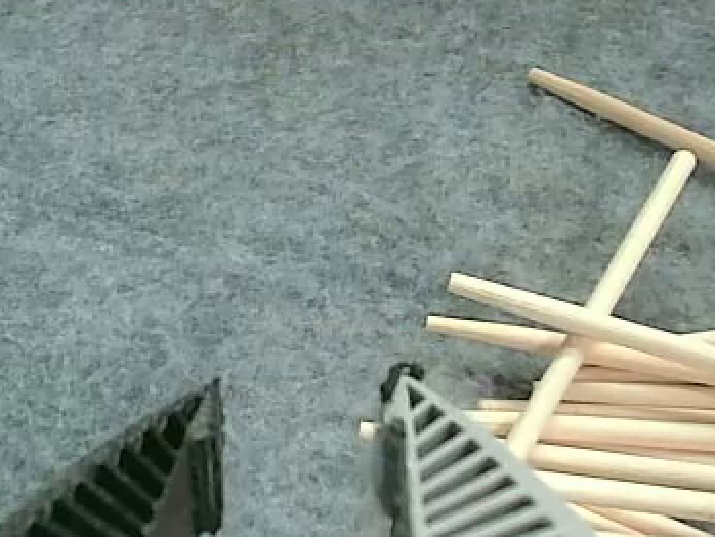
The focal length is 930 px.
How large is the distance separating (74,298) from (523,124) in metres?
0.126

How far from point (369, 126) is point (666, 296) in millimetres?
84

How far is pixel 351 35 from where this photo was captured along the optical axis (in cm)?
26.6

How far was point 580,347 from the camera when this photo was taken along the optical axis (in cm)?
19.7

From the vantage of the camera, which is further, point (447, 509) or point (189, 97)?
point (189, 97)

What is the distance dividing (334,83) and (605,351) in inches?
4.15

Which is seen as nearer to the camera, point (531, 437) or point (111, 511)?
point (111, 511)

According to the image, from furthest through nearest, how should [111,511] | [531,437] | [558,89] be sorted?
1. [558,89]
2. [531,437]
3. [111,511]

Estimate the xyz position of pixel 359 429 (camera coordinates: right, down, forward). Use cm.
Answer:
(0.0, 3.5, 20.7)

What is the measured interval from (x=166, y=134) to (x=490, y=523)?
16.2cm

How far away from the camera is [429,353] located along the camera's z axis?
22.0 cm

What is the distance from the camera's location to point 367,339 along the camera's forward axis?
0.728 ft

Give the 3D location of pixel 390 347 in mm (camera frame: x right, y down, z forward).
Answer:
(8, 18, 221)

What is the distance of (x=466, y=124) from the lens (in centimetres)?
25.4

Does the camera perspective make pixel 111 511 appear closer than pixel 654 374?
Yes

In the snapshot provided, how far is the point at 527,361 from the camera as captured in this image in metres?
0.221

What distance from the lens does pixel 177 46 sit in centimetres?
25.8

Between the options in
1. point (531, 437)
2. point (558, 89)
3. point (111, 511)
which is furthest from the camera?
point (558, 89)

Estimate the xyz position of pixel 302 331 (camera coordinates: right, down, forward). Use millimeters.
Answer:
(-13, 15, 221)

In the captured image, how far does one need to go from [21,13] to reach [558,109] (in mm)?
154

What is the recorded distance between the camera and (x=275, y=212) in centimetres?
23.6

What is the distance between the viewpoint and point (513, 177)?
246mm

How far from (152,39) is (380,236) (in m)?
0.088
